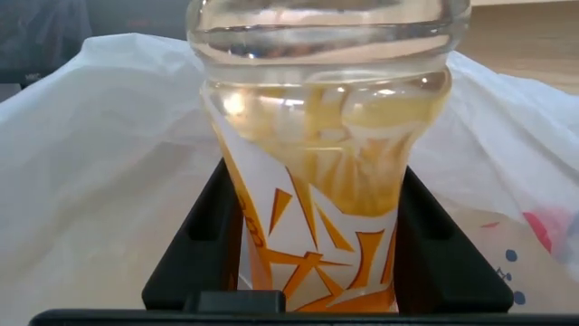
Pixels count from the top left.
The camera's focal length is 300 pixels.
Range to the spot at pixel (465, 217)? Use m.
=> 0.194 meters
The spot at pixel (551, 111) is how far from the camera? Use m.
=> 0.152 meters
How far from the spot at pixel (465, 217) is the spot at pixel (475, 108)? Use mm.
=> 75 millimeters
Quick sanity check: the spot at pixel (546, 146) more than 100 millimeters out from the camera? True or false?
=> true
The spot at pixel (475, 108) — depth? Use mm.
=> 162 millimeters
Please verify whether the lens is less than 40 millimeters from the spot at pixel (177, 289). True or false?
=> false
